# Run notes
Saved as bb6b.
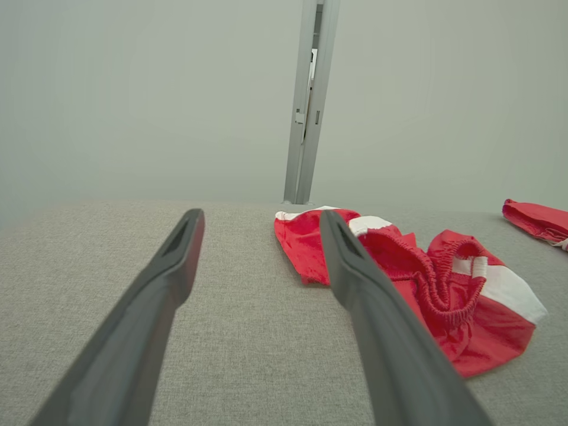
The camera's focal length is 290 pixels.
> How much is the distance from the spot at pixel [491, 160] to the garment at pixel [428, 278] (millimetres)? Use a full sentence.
The spot at pixel [491, 160] and the garment at pixel [428, 278] sit about 812 millimetres from each other.
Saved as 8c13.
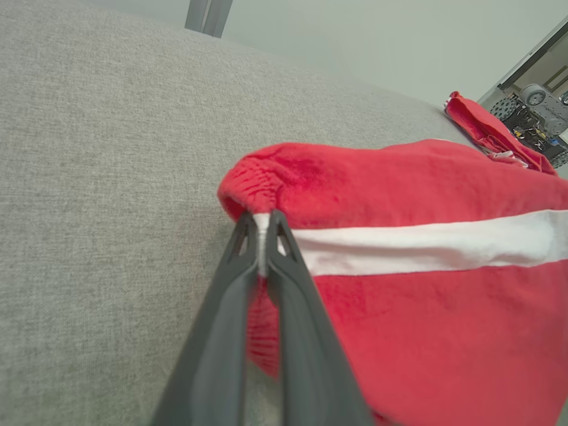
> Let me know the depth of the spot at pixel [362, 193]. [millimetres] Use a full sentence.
Along the camera's viewing axis, the spot at pixel [362, 193] is 139 millimetres out.
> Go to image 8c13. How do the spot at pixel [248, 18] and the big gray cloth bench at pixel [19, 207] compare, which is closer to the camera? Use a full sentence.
The spot at pixel [248, 18] and the big gray cloth bench at pixel [19, 207] differ in depth, and the closer of them is the big gray cloth bench at pixel [19, 207].
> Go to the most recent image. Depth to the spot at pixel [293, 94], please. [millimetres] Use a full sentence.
Measured from the camera, the spot at pixel [293, 94] is 275 millimetres away.
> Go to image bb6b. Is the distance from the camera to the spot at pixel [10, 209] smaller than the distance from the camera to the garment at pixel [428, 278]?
no
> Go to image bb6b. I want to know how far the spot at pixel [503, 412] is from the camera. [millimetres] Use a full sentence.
The camera sees the spot at pixel [503, 412] at a depth of 240 millimetres.
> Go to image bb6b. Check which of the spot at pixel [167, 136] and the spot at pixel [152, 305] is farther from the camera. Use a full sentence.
Measured from the camera, the farther of the spot at pixel [167, 136] and the spot at pixel [152, 305] is the spot at pixel [167, 136].
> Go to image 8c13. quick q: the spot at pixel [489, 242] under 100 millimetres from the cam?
no
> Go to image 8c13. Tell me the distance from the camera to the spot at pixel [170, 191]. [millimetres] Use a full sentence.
Seen from the camera, the spot at pixel [170, 191] lies at a depth of 147 millimetres.
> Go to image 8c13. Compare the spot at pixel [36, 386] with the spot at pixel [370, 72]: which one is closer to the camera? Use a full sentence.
Of the spot at pixel [36, 386] and the spot at pixel [370, 72], nearest the camera position is the spot at pixel [36, 386].
